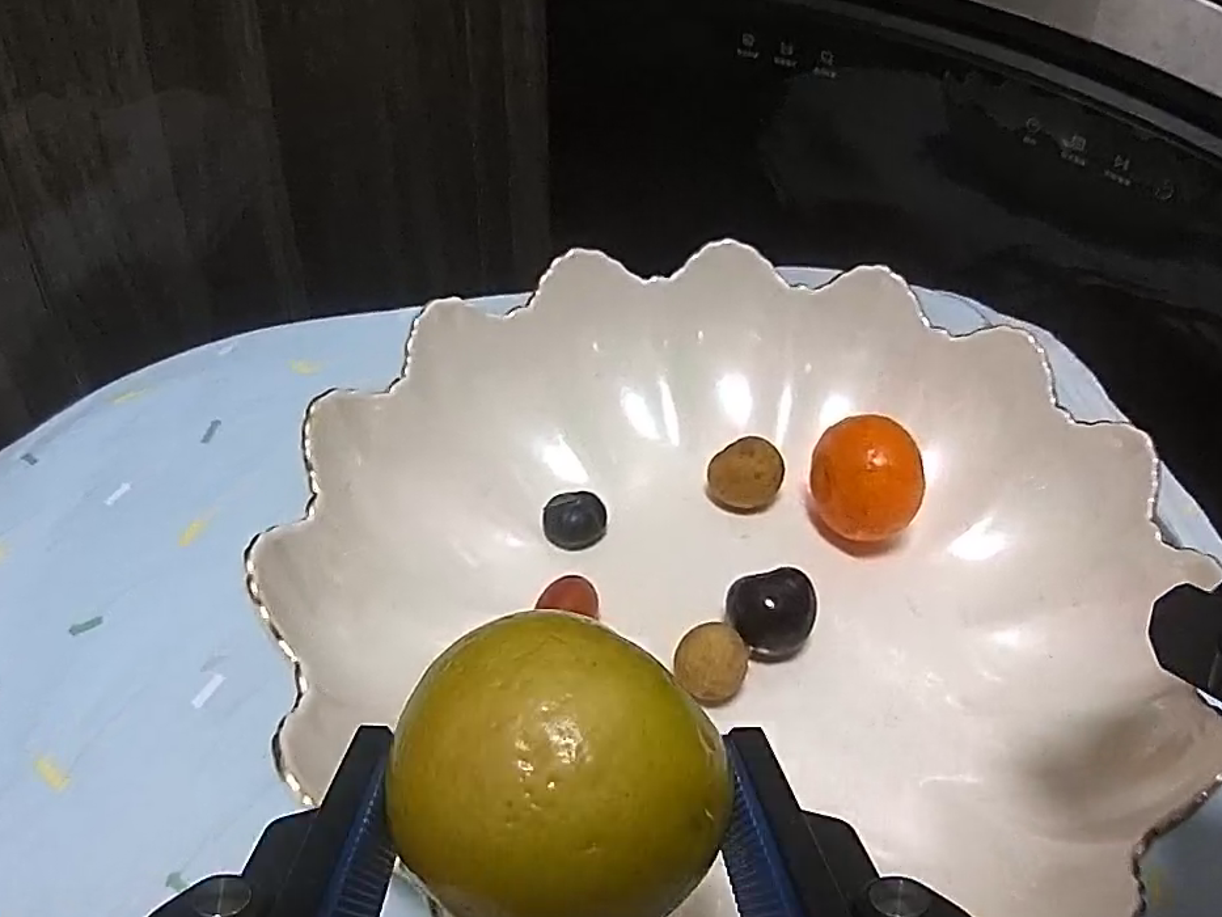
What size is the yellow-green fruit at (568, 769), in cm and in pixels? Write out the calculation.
Real span ≈ 4.0 cm
Endpoints: (439, 900), (667, 671)
Apparent span = sqrt((667 - 439)^2 + (900 - 671)^2) = 323 px
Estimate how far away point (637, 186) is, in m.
0.572
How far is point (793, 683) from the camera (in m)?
0.241
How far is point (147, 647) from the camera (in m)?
0.260
